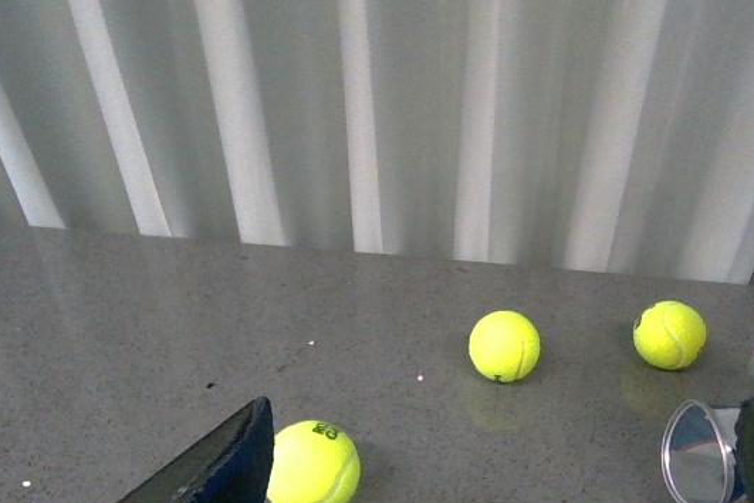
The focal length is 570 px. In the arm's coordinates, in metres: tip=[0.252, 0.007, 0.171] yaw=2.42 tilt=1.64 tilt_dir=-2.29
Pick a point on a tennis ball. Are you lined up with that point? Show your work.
Tennis ball: at (314, 476)
Going straight down, the gripper lands: below the picture
Offset right in the picture ≈ -0.092 m
Offset up in the picture ≈ 0.205 m
Picture right, in the arm's axes = (cos(yaw), sin(yaw)) = (cos(2.42), sin(2.42)) = (-0.751, 0.661)
Picture up, in the arm's axes = (-sin(yaw), cos(yaw)) = (-0.661, -0.751)
Move = offset right × picture right + offset up × picture up = -0.092 × (-0.751, 0.661) + 0.205 × (-0.661, -0.751) = (-0.066, -0.215) m
New position = tip + move = (0.252, 0.007) + (-0.066, -0.215) = (0.186, -0.208) m
Length of the move = √((-0.066)² + (-0.215)²) = 0.225 m
Lined up (within 0.02 m)? 0.225 ≥ 0.02, so no
